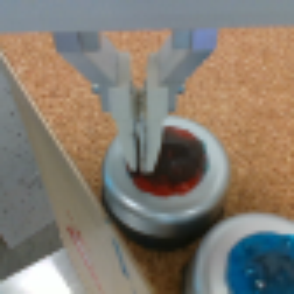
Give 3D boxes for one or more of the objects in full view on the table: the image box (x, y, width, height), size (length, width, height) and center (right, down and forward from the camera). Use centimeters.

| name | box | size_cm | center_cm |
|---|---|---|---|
| silver round container | [102, 116, 129, 132] | [6.5, 5.7, 3.9] | [1.2, 2.2, 19.9] |

